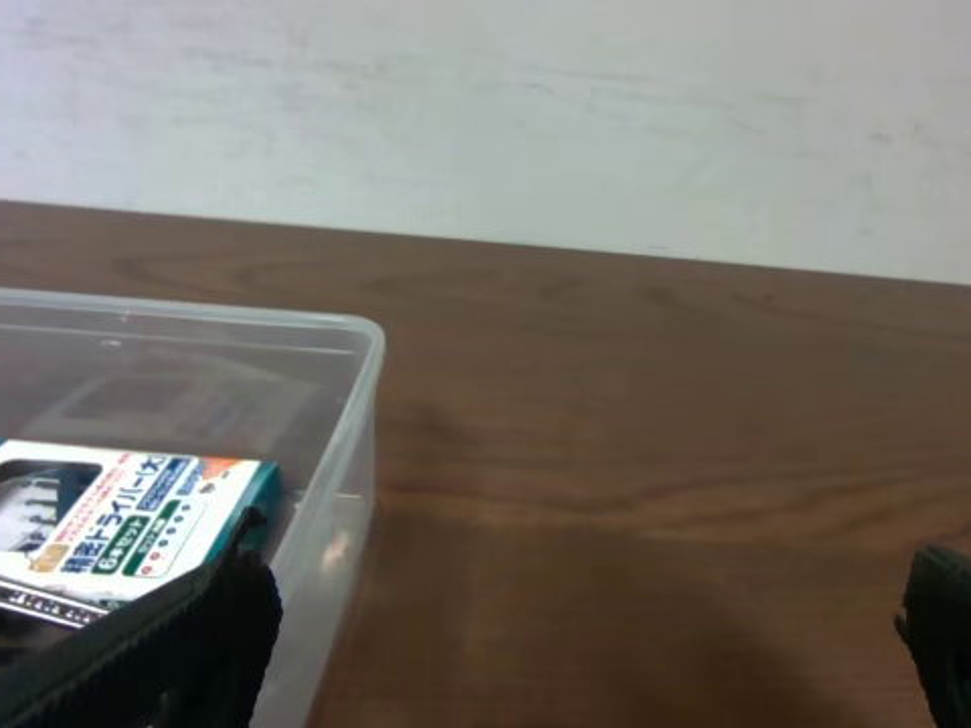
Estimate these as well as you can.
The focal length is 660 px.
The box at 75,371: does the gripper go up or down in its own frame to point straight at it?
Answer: In the gripper's frame, pointing straight at the box at 75,371 requires the gripper to move down.
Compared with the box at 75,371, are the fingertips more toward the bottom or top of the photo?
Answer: The fingertips are closer to the bottom edge than the box at 75,371.
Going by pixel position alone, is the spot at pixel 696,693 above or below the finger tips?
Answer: The spot at pixel 696,693 appears below the finger tips in the picture.
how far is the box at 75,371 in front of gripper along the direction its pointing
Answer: The box at 75,371 lies ahead of the gripper tips, along the gripper axis, by 193 mm.
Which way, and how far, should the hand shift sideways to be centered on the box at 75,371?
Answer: The side-to-side move that centers the gripper on the box at 75,371 is 232 mm left.
